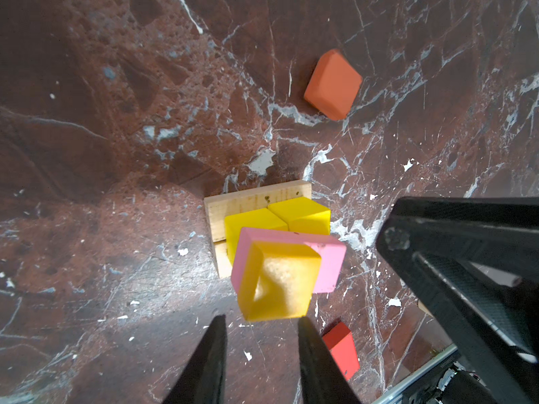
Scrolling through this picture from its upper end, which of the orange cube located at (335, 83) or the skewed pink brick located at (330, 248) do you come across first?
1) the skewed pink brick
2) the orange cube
2) the orange cube
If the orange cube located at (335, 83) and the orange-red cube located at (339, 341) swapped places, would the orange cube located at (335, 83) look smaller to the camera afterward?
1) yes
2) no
1) yes
